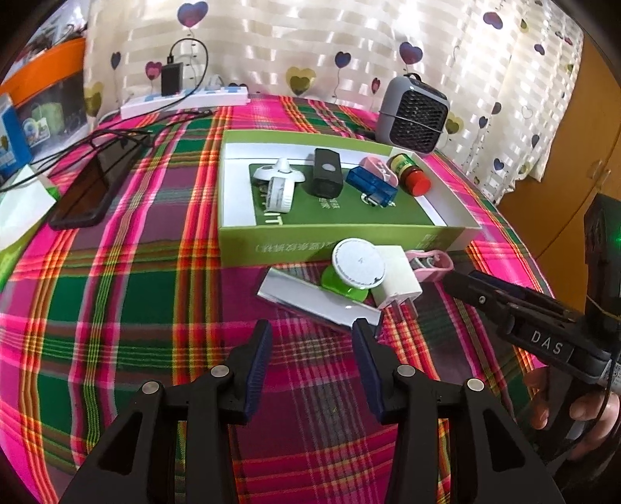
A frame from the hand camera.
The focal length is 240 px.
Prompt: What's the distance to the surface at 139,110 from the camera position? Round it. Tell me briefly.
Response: Depth: 11 in.

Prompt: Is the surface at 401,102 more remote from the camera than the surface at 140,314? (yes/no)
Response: Yes.

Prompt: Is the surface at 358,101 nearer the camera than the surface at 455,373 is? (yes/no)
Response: No.

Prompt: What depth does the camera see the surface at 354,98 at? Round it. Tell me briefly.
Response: Somewhere near 19 in.

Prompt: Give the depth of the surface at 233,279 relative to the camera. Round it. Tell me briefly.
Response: It's about 6 in away.

